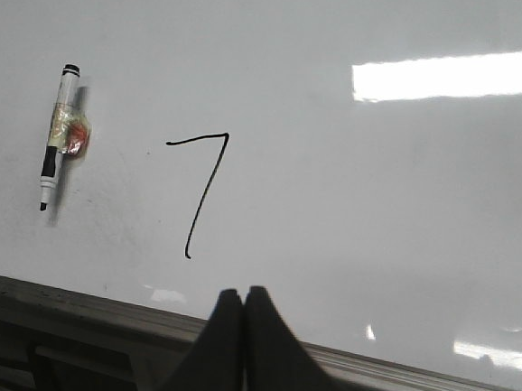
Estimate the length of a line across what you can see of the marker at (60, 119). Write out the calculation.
Actual size ≈ 14.0 cm
Endpoints: (43, 210), (72, 64)
Size in pixels = √((72 - 43)² + (210 - 64)²) = 149 px
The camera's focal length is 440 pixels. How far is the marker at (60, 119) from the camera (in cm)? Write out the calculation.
Depth = focal length × actual size / size in pixels = 440 × 14.0 / 149 = 41.3 cm
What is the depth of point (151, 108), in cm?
40.8
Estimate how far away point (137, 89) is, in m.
0.421
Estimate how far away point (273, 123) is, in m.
0.355
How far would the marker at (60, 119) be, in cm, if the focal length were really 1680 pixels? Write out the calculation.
Depth = focal length × actual size / size in pixels = 1680 × 14.0 / 149 = 157.9 cm
